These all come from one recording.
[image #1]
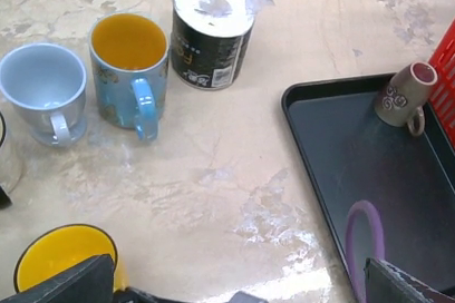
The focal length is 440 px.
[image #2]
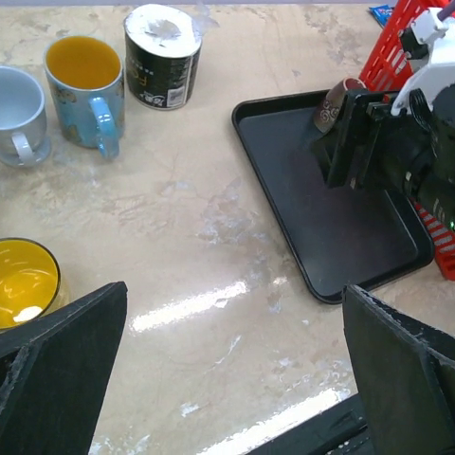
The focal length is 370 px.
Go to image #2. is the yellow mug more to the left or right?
left

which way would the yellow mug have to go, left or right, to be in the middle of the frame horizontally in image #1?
right

